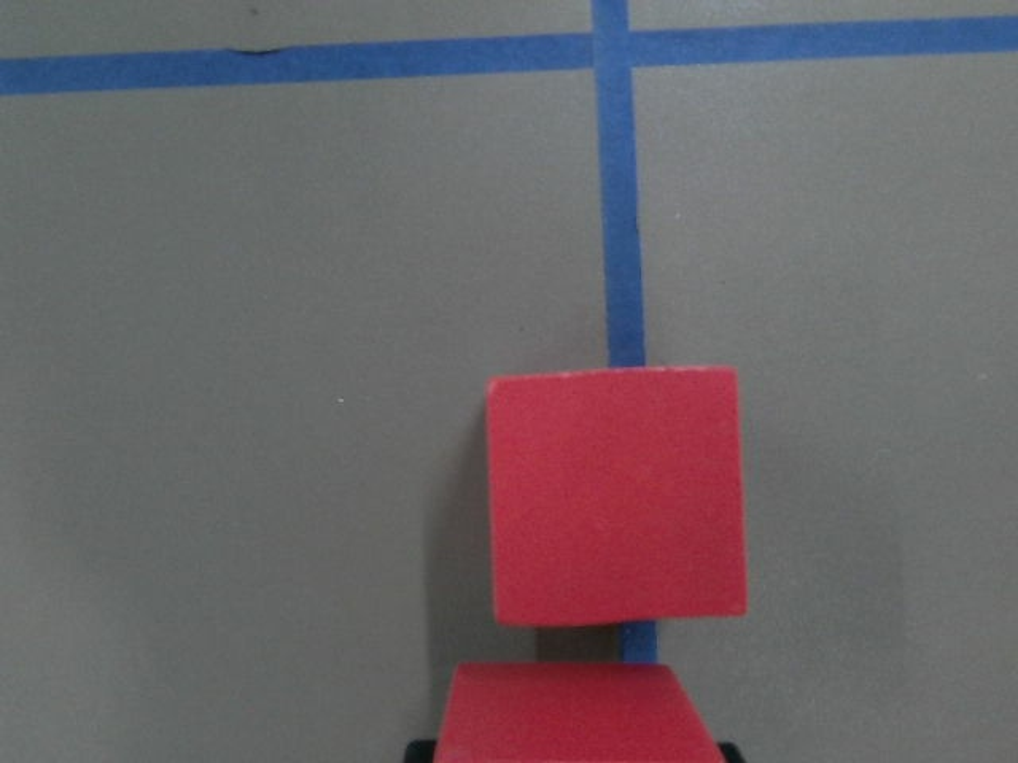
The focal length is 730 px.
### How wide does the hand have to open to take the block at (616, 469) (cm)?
5.0 cm or so.

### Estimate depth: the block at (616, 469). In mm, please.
Estimated at 145 mm.

